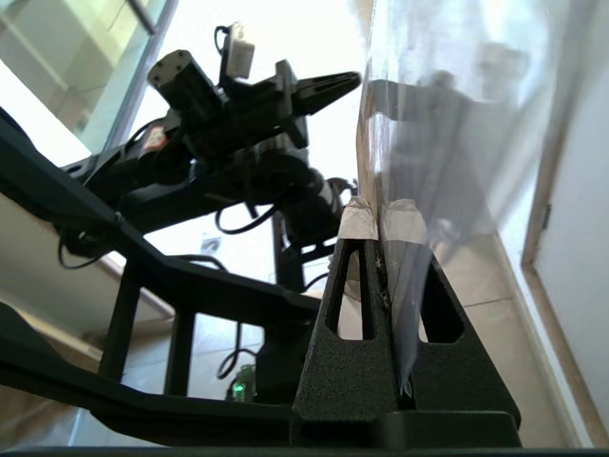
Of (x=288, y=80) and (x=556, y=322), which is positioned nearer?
(x=288, y=80)

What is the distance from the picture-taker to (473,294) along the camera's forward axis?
1431 mm

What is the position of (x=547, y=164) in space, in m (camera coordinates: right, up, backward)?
(0.550, 0.144, -0.879)

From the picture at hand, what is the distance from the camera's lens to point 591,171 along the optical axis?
0.697 metres

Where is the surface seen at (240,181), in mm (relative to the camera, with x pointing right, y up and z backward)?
(-68, 51, -457)

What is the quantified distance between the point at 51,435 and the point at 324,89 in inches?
52.73

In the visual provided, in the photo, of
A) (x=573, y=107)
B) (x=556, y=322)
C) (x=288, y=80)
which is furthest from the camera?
(x=556, y=322)

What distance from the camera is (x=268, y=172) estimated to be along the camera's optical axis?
0.452 meters

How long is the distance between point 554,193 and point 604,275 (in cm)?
22.3

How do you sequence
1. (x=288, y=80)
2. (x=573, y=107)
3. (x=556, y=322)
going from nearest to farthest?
(x=288, y=80), (x=573, y=107), (x=556, y=322)

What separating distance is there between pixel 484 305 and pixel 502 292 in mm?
82

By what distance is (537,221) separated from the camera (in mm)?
1043

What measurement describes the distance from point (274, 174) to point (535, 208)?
0.842 metres

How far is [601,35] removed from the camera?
57.4cm

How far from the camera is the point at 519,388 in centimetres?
118.8

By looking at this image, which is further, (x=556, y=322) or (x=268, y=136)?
(x=556, y=322)

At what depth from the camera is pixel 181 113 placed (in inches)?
16.68

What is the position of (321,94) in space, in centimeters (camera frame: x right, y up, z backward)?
(1.9, 14.1, -43.6)

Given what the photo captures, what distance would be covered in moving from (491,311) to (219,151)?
1.239 meters

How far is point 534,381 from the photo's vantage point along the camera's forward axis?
3.898 ft

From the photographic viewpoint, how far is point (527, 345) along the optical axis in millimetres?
1256

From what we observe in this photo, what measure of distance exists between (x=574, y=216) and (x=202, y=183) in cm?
76.3
